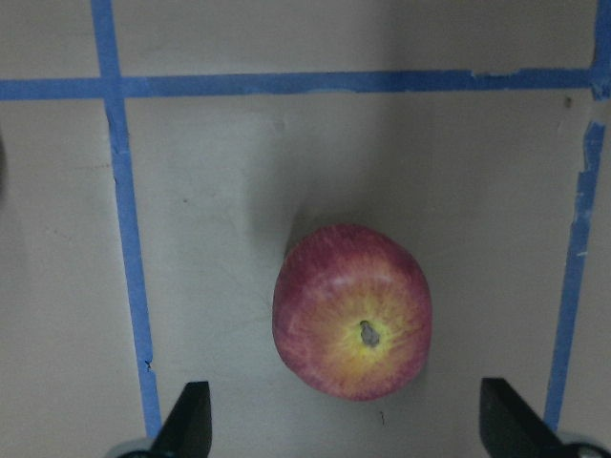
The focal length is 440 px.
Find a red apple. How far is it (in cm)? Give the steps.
Pixel: (350, 323)
Opposite edges: (351, 224), (351, 399)
Apparent span = 399 - 224 = 175 px
True span: about 7.9 cm
Distance from the camera = focal length * true span / apparent span = 440 * 7.9 / 175 = 19.9 cm
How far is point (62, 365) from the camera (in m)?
0.255
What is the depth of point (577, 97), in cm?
21.5
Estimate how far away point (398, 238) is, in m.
0.235
